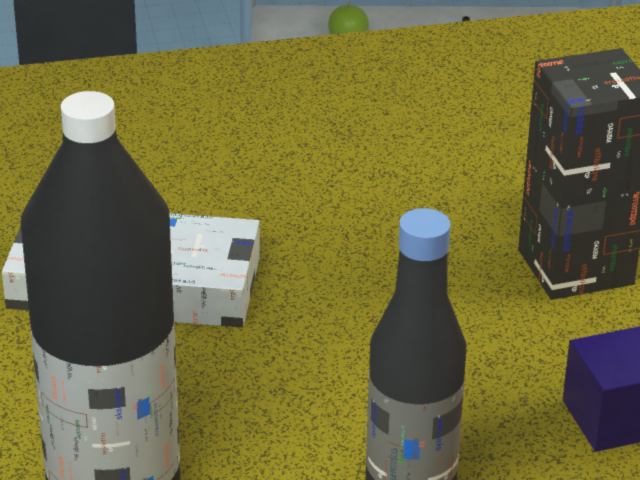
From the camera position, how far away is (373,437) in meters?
1.215

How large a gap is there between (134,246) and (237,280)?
30.9 cm

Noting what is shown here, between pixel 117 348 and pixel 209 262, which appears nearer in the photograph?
pixel 117 348

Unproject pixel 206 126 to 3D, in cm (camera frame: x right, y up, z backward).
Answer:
(-9.8, 9.8, -164.4)

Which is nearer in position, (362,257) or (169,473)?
(169,473)

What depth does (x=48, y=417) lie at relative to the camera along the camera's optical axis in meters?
1.187

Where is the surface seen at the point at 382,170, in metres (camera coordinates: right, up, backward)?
(0.052, 0.058, -1.592)

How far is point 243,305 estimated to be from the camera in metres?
1.411

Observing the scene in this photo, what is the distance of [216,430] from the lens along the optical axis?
132.8 centimetres

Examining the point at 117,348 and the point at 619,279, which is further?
the point at 619,279

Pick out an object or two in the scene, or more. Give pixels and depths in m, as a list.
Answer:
- box (583,174): 1.389 m

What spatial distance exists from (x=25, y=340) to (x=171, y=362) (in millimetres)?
256

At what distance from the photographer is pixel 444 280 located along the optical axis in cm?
115.0

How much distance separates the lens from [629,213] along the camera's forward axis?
56.08 inches

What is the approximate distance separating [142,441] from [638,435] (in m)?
0.355

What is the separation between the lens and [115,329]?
1.128 m

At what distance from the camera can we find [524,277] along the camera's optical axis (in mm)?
1475

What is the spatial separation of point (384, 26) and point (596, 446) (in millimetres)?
2080
